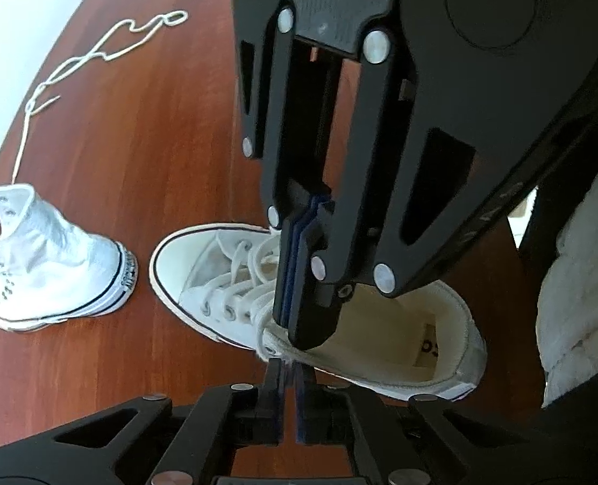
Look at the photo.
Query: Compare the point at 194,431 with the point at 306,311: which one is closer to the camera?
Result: the point at 194,431
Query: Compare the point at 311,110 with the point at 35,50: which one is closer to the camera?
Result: the point at 311,110
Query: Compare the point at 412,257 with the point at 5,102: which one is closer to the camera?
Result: the point at 412,257
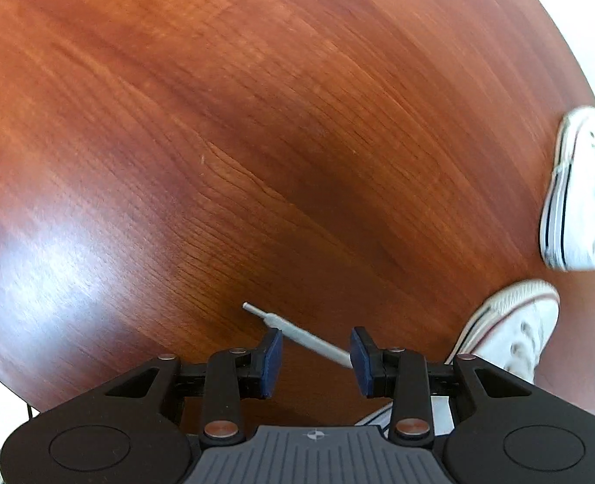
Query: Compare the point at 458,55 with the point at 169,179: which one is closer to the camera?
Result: the point at 169,179
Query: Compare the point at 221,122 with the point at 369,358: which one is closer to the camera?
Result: the point at 369,358
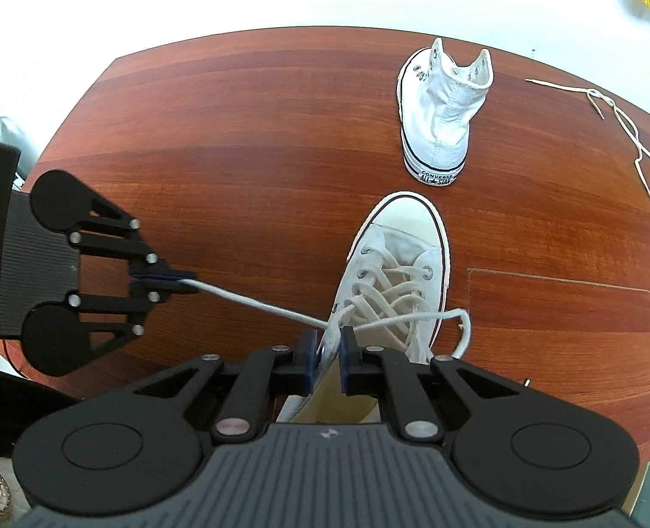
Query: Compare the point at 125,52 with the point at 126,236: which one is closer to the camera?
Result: the point at 126,236
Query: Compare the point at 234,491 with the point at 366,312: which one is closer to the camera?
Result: the point at 234,491
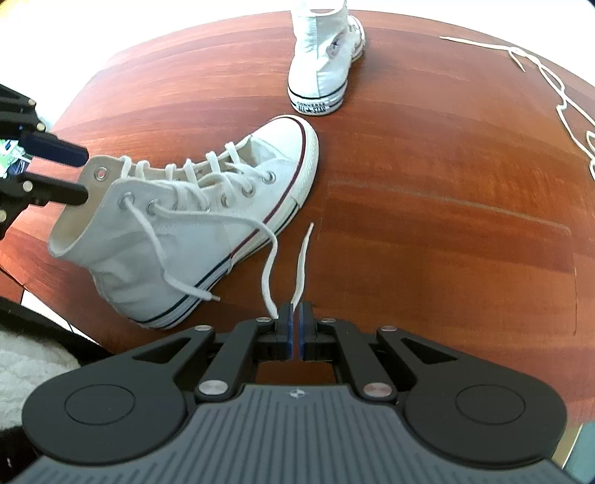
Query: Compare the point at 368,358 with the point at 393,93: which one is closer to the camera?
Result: the point at 368,358
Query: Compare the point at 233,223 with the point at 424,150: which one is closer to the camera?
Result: the point at 233,223
